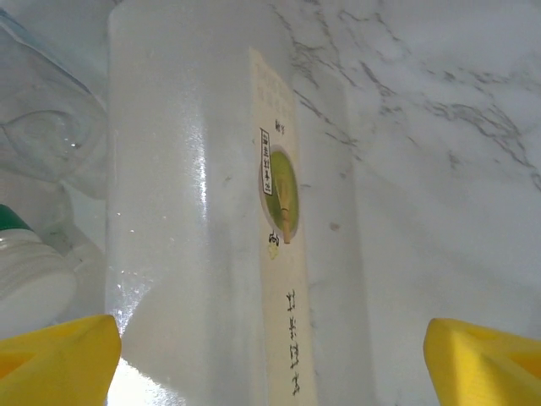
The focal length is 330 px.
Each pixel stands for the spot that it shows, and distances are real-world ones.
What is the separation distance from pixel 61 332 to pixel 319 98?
12.8 centimetres

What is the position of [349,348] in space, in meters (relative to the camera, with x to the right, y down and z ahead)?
(0.032, 0.057, 0.133)

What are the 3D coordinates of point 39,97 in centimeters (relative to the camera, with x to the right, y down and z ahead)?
(-12.0, -5.6, 17.0)

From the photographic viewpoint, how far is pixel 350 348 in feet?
0.44

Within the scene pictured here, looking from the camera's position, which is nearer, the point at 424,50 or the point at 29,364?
the point at 29,364

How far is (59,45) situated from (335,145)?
161mm

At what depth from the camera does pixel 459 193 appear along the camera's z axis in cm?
13.3

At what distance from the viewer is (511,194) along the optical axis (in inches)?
5.08

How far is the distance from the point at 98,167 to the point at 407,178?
0.15 m

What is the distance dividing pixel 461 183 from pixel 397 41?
68 mm

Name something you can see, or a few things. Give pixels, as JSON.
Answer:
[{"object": "clear bottle", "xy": [204, 211]}]

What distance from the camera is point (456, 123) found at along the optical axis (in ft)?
0.45

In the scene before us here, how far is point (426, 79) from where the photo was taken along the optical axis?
5.56 inches

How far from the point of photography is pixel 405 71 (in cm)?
14.3

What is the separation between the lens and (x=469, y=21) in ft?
0.46

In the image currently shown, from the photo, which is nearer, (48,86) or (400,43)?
(400,43)

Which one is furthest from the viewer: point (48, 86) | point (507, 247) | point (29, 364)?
point (48, 86)

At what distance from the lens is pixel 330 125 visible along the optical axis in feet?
0.48
